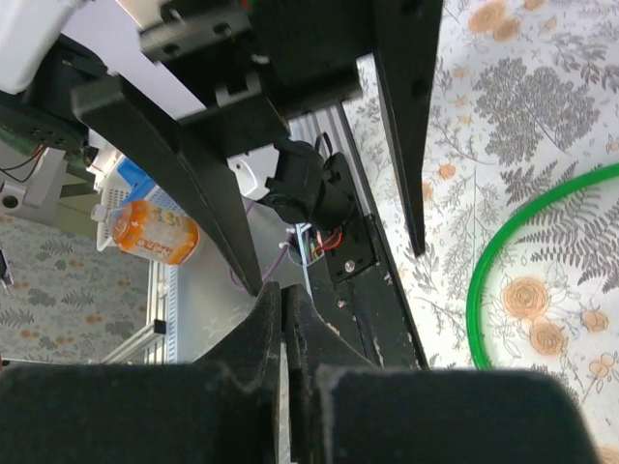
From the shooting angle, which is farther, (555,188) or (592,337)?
(555,188)

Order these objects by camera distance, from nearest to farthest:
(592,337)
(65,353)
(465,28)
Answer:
1. (592,337)
2. (465,28)
3. (65,353)

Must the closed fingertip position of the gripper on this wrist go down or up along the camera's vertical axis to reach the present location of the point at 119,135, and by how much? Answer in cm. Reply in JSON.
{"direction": "up", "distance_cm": 5.6}

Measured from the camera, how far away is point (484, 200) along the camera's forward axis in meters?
0.460

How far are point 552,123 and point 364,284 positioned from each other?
0.881 ft

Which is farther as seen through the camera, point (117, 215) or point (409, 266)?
point (117, 215)

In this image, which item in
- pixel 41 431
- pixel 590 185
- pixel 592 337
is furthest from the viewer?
pixel 590 185

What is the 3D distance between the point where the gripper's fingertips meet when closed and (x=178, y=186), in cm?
6.7

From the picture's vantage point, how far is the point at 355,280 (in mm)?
540

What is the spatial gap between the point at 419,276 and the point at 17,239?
2.168 meters

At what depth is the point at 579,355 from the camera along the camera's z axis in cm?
35.6

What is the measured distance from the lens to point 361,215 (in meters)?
0.568

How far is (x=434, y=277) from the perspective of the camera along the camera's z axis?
46.9 cm

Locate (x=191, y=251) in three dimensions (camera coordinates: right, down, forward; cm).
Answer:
(-24.2, 4.1, 84.7)

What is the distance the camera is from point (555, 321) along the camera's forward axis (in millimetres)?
376

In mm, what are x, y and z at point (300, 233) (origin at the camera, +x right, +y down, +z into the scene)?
(-15, 3, 643)

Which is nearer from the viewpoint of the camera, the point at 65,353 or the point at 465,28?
the point at 465,28

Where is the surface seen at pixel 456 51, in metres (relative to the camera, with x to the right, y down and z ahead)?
(0.191, -0.236, 0.558)

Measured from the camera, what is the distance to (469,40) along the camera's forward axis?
55.0cm

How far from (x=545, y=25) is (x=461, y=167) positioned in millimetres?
181

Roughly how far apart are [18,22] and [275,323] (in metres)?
0.300

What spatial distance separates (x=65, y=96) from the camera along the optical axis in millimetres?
379

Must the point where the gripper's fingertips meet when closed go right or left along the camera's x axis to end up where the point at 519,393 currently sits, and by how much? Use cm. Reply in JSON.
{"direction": "right", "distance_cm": 2.5}

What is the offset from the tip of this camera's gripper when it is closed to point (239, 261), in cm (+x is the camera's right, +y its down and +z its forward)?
(-2.5, -0.6, 4.7)

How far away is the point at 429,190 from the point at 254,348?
18.10 inches

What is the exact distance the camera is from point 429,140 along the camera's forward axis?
0.537m

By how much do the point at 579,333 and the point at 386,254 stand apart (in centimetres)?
22.1
